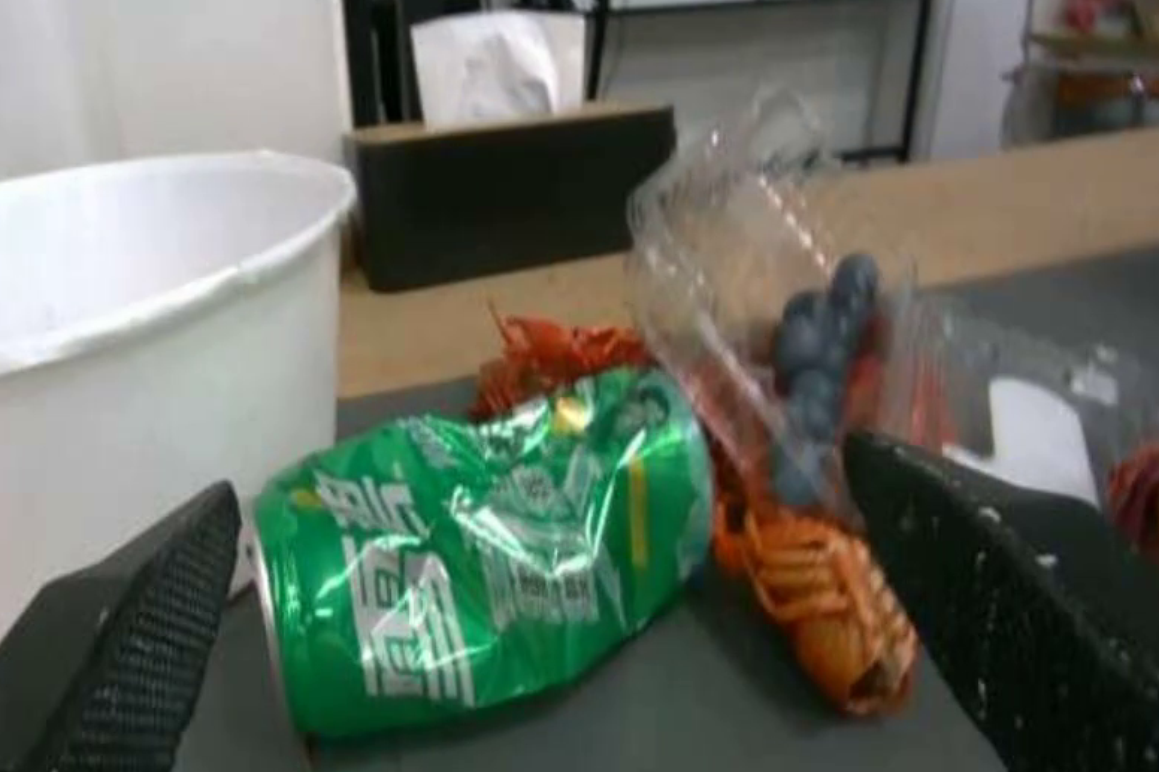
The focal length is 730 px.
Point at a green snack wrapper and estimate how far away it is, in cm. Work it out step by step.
Location: (454, 568)
Edges: (264, 606), (711, 503)
Apparent size = √((711 − 264)² + (606 − 503)²) = 459 px
True size ≈ 13.2 cm
Distance = focal length × true size ÷ apparent size = 730 × 13.2 ÷ 459 = 21.0 cm
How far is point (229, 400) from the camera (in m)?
0.223
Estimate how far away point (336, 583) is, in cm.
18.6
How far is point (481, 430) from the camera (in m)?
0.233
